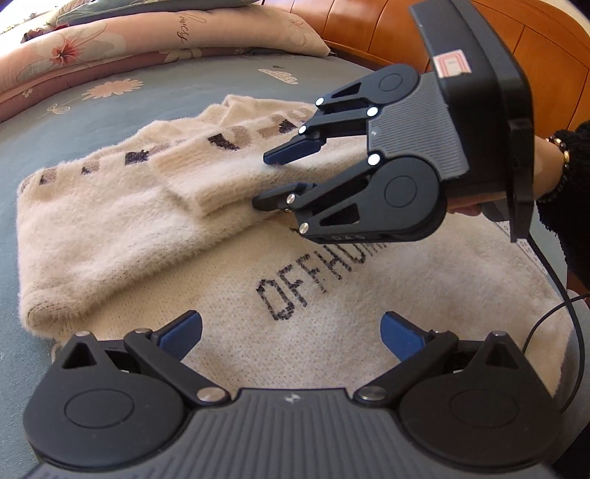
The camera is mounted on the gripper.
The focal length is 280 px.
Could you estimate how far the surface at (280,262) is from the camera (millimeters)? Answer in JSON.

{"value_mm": 201}

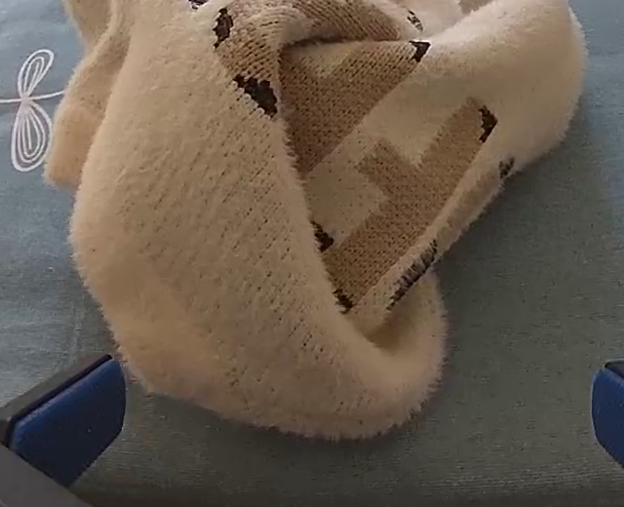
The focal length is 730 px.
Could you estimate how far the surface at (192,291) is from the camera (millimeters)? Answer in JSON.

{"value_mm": 256}

